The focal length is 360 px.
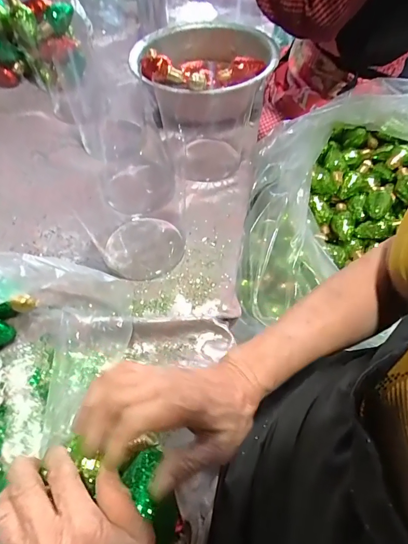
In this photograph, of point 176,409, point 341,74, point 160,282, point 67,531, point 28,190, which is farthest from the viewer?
point 341,74

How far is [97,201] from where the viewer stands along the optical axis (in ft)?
2.021

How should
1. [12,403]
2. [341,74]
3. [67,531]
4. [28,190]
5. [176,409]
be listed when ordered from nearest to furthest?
[67,531], [176,409], [12,403], [28,190], [341,74]

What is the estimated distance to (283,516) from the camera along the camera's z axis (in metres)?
0.279

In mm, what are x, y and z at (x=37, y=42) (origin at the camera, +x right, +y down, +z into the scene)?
(-345, -474, 751)

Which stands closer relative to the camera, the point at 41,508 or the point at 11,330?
the point at 41,508

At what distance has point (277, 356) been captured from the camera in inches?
12.14

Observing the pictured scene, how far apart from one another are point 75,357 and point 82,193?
31.1cm

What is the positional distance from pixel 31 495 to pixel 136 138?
0.641 m

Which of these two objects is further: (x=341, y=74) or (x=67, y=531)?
(x=341, y=74)

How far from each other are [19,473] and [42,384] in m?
0.230

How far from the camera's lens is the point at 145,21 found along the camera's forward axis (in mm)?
939

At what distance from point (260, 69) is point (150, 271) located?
0.457 meters

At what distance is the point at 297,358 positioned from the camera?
311 mm

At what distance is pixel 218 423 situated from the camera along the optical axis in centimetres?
25.1

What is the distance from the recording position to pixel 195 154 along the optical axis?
662mm

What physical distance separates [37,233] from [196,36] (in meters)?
0.572

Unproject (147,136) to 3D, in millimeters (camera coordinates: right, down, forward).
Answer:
(-107, -255, 686)

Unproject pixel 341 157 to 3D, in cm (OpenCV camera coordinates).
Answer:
(31.3, -26.3, 84.2)

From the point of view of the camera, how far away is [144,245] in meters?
0.554

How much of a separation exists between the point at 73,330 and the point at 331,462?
1.132 ft

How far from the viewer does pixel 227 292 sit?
1.675ft

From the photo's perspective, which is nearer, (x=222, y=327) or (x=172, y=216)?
(x=222, y=327)
